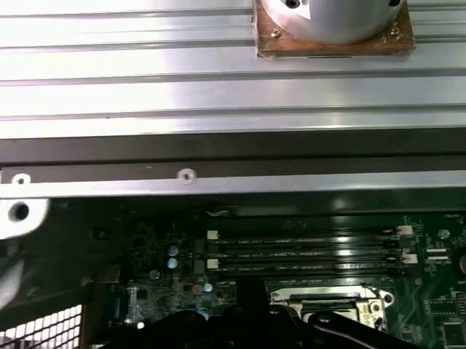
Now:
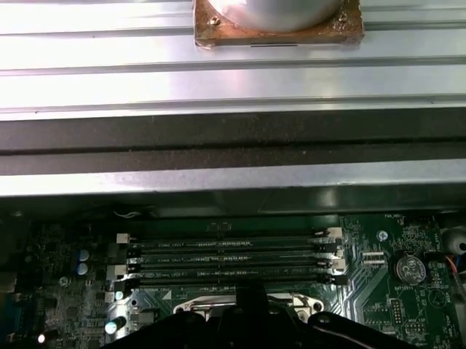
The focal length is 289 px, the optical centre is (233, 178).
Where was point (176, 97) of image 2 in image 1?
[241, 104]
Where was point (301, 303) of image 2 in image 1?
[374, 295]
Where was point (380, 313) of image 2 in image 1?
[446, 305]
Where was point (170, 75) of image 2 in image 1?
[234, 84]
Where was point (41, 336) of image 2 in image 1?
[140, 323]
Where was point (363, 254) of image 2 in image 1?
[427, 251]
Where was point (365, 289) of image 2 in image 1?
[431, 283]
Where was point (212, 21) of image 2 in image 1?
[273, 34]
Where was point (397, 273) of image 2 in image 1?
[460, 268]
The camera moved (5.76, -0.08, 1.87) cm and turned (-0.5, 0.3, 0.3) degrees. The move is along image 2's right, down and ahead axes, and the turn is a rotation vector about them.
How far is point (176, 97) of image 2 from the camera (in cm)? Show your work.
Same point in image 1: (241, 104)
Lens distortion: small
Without the rotation = (241, 104) rotated by (0.5, -0.3, -0.3) degrees = (239, 101)
Shift in x = 239 − 176 = 63 px
Pixels from centre = 239 − 233 = 6 px
Depth = (focal length × move right − pixels from centre × move ahead) / shift = (289 × 5.76 − 6 × 1.87) / 63 = (1664.64 − 11.22) / 63 = 1653.42 / 63 = 26.2 cm
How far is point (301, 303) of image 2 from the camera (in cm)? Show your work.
Same point in image 1: (374, 295)
Lens distortion: small
Without the rotation = (374, 295) rotated by (0.5, -0.3, -0.3) degrees = (372, 291)
Shift in x = 372 − 301 = 71 px
Pixels from centre = 372 − 233 = 139 px
Depth = (focal length × move right − pixels from centre × move ahead) / shift = (289 × 5.76 − 139 × 1.87) / 71 = (1664.64 − 259.93) / 71 = 1404.71 / 71 = 19.8 cm
